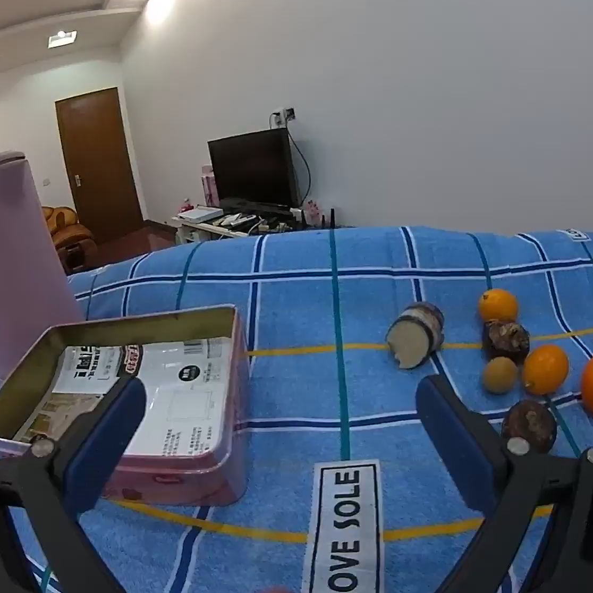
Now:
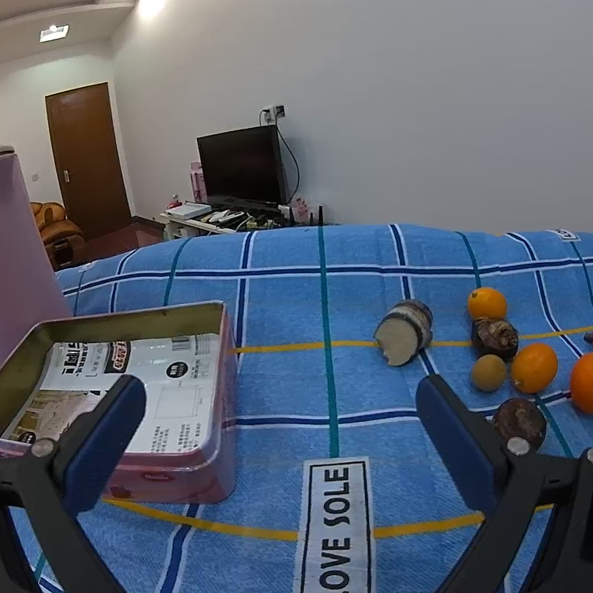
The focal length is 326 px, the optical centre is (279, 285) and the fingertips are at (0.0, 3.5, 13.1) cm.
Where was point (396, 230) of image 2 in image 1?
[407, 232]
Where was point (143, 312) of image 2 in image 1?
[155, 316]
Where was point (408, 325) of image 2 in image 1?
[419, 328]
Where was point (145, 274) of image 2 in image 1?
[157, 279]
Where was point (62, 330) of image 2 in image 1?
[75, 334]
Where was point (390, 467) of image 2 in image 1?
[401, 470]
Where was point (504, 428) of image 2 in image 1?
[514, 431]
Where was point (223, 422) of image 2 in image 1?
[235, 425]
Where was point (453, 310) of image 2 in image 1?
[464, 312]
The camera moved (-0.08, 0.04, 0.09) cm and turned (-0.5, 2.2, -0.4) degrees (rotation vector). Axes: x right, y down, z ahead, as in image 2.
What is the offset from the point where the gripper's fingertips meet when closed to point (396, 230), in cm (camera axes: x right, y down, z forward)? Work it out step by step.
In image 1: (407, 232)
Lens distortion: small
Corrected for the turn = (407, 232) rotated by (0.5, -2.2, 0.4) degrees = (393, 231)
Disparity in x = 393 − 396 = -3 px, too small to triangulate
Depth ≈ 32.2 cm
Right of the camera ≈ 12.1 cm
Down from the camera ≈ -5.7 cm
From the fingertips = (right, down, depth) − fingertips = (12.1, -5.7, 32.2) − (0.0, 3.5, 13.1) = (12.1, -9.2, 19.1) cm
Between the fingers? no
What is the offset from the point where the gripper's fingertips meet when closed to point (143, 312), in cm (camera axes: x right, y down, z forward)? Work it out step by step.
In image 1: (155, 316)
Lens distortion: small
Corrected for the turn = (155, 316) rotated by (0.5, -2.2, 0.4) degrees = (140, 313)
Disparity in x = 140 − 143 = -3 px, too small to triangulate
Depth ≈ 26.3 cm
Right of the camera ≈ -11.8 cm
Down from the camera ≈ 2.3 cm
From the fingertips = (right, down, depth) − fingertips = (-11.8, 2.3, 26.3) − (0.0, 3.5, 13.1) = (-11.8, -1.2, 13.2) cm
Between the fingers? no
